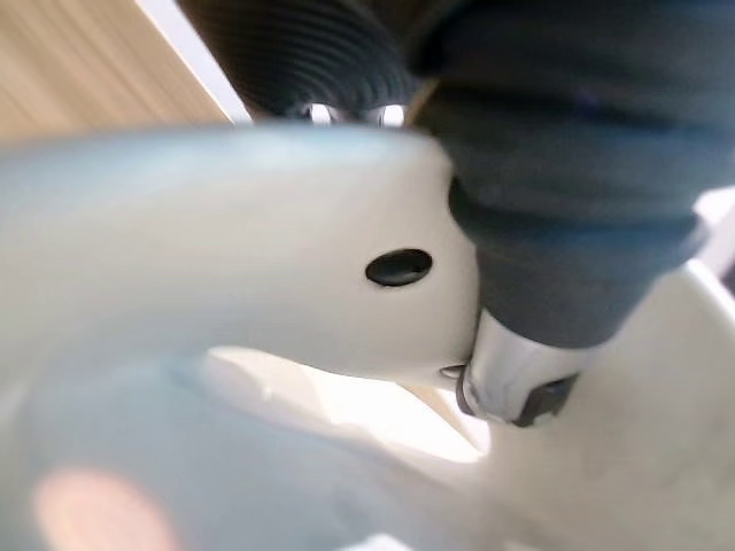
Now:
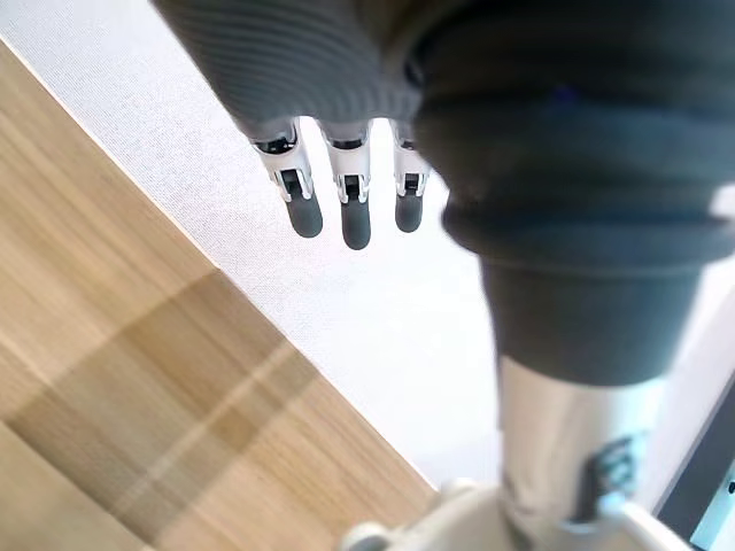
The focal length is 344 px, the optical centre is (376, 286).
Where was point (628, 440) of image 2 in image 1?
moved
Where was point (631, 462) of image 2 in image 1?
moved
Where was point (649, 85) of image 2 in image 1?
on the gripper
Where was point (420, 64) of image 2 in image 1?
on the gripper
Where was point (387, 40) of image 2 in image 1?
on the gripper
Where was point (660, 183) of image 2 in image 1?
on the gripper
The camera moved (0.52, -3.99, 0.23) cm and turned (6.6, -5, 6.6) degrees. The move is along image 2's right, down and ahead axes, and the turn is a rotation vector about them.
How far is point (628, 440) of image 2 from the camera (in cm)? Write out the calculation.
Match in image 1: it moved, so can't triangulate
Depth by eye ≈ 7.4 cm
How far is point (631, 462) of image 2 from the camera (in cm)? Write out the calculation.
Match in image 1: it moved, so can't triangulate
Depth by eye ≈ 8.1 cm
